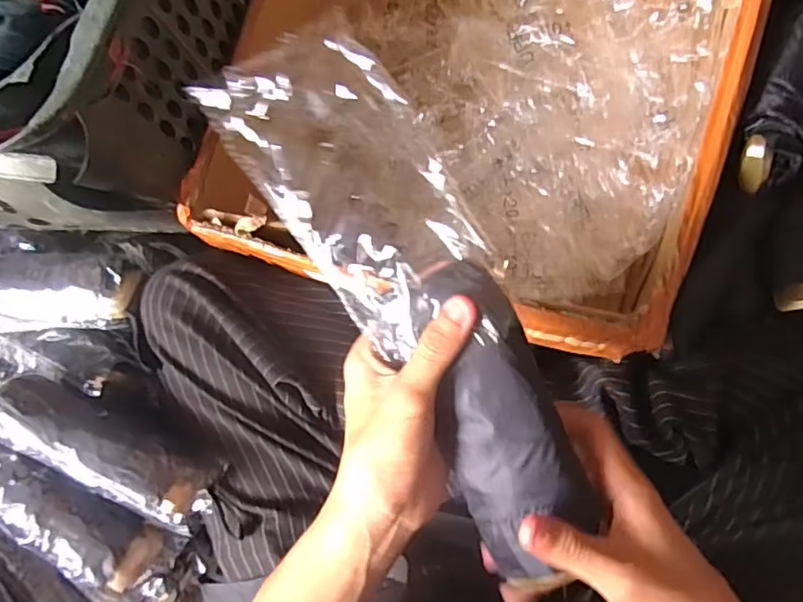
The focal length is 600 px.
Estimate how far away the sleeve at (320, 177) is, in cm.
32.3
